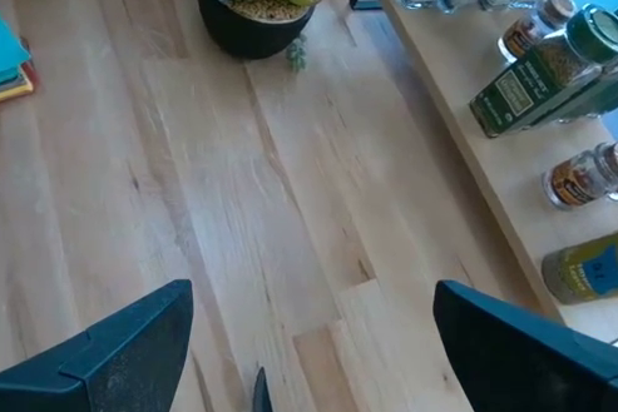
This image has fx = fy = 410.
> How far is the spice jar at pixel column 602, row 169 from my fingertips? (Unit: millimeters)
around 333 millimetres
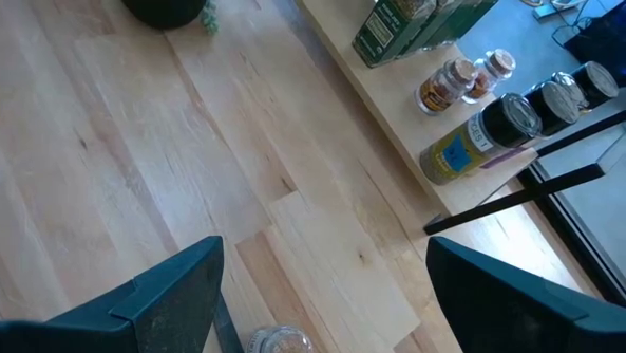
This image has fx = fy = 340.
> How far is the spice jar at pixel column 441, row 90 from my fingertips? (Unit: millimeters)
around 329 millimetres
